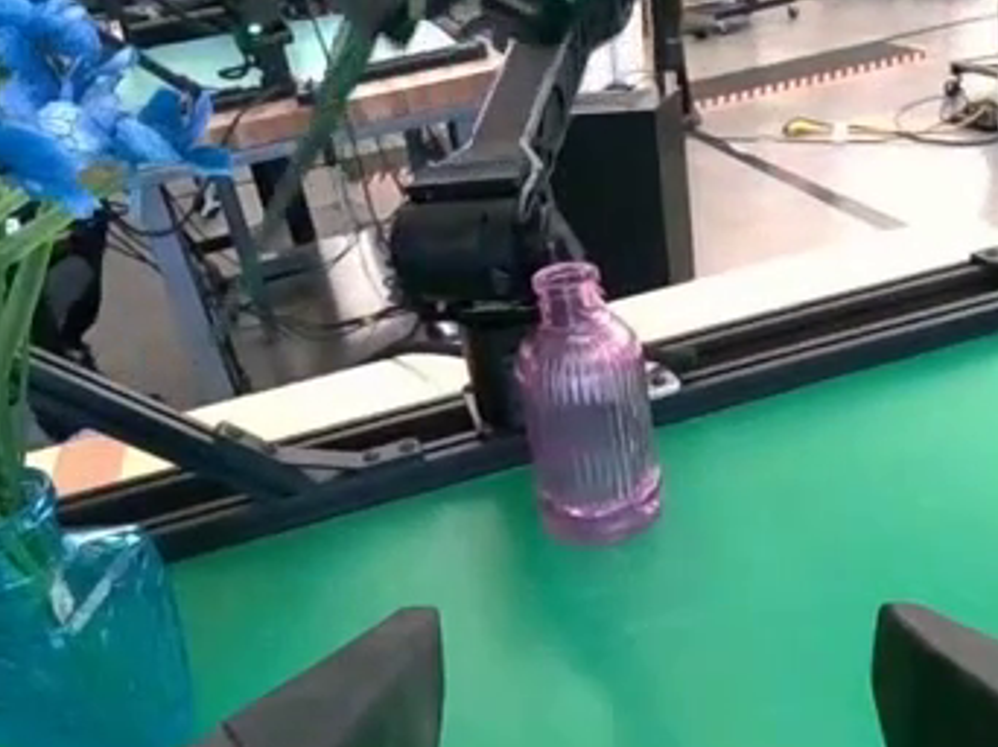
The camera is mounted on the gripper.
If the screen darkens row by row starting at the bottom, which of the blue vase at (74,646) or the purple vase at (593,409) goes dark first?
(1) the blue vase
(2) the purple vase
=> (1) the blue vase
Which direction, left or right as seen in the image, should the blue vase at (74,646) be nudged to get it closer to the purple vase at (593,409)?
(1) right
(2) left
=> (1) right
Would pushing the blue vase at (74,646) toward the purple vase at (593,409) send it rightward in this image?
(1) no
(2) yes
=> (2) yes
